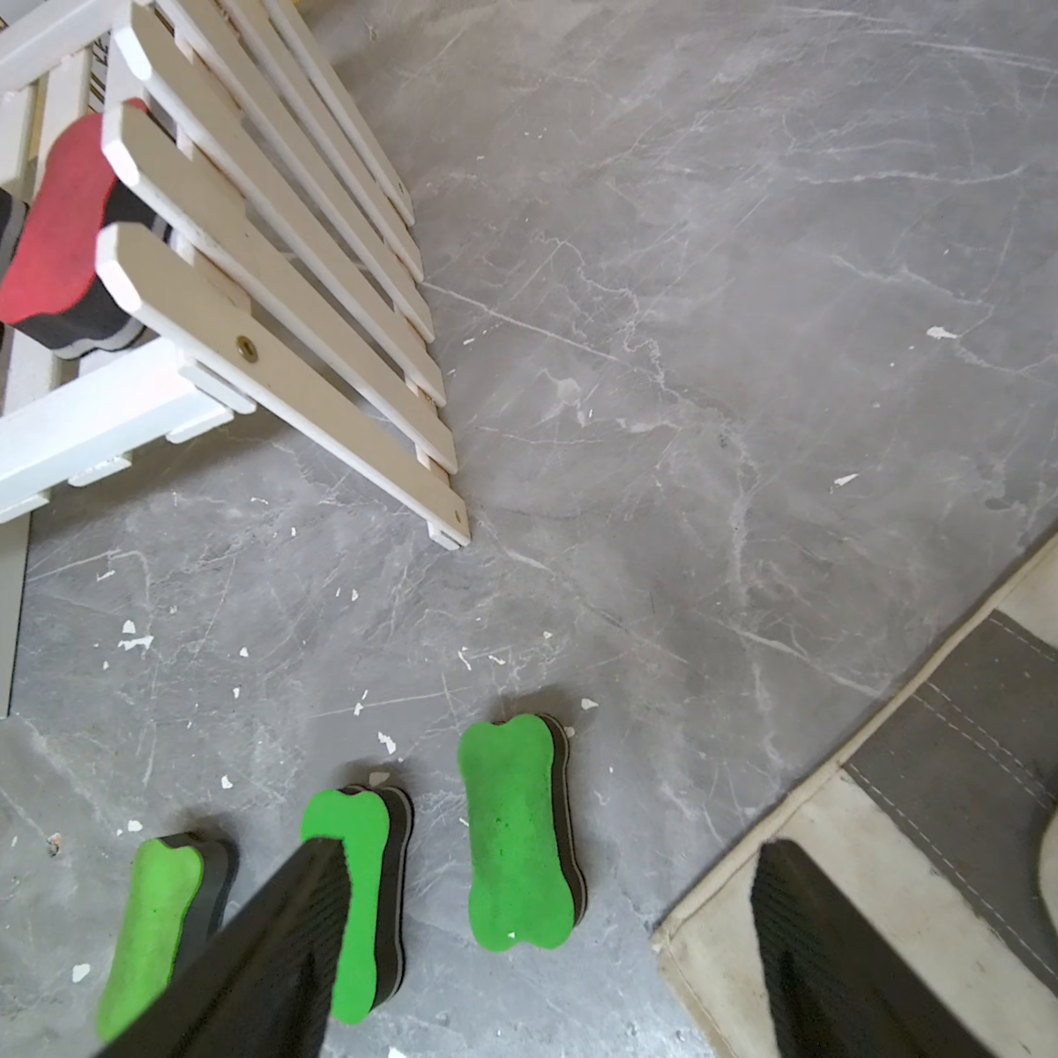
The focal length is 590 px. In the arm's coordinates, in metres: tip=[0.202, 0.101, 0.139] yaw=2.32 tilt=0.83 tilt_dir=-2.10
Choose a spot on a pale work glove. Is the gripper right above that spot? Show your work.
Pale work glove: pixel (1049, 823)
Spot straight below the gripper: (656, 801)
Gap right in the image ≈ 0.119 m
Gap up in the image ≈ -0.001 m
Image right, in the arm's axes = (cos(yaw), sin(yaw)) = (cos(2.32), sin(2.32)) = (-0.681, 0.732)
Image up, in the arm's axes = (-sin(yaw), cos(yaw)) = (-0.732, -0.681)
Move = gap right × image right + gap up × image up = 0.119 × (-0.681, 0.732) + (-0.001) × (-0.732, -0.681) = (-0.080, 0.088) m
Goal = tip + move = (0.202, 0.101) + (-0.080, 0.088) = (0.122, 0.189) m
Distance to move = √((-0.080)² + 0.088²) = 0.119 m
Lined up (within 0.02 m)? 0.119 ≥ 0.02, so no
